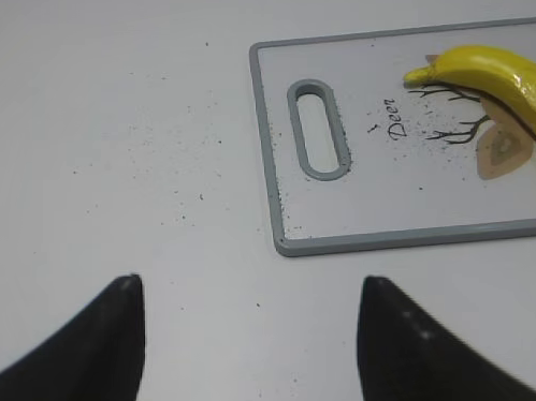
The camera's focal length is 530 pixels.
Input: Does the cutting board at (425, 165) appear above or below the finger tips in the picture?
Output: The cutting board at (425, 165) appears above the finger tips in the picture.
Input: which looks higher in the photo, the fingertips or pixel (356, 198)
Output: In the photo, pixel (356, 198) appears higher than the fingertips.
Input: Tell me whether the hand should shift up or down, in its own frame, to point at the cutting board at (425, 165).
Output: To aim directly at the cutting board at (425, 165), the end effector must shift, in its own frame, down.
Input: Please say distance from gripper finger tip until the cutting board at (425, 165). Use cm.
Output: Right now, the cutting board is 31.7 cm from the gripper tips.
